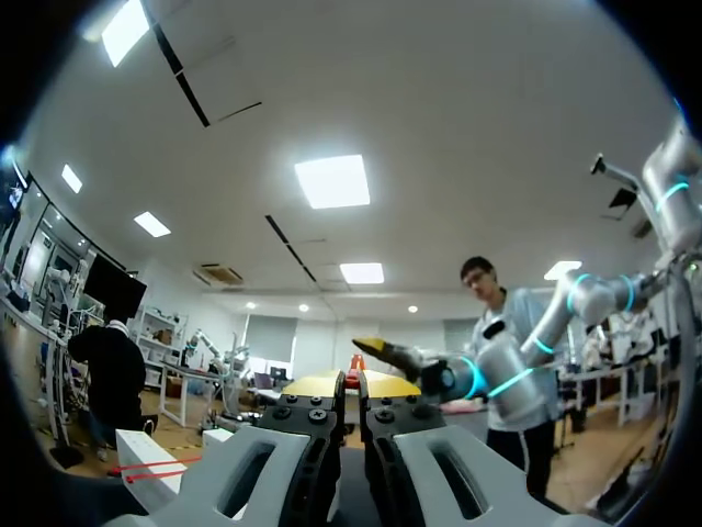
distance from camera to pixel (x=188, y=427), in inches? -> 70.8 inches
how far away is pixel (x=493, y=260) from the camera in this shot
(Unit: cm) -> 299.9 centimetres
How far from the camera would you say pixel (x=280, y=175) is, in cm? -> 191.4 centimetres
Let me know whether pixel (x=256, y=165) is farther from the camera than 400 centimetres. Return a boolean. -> False
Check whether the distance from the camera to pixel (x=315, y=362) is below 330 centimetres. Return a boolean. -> False
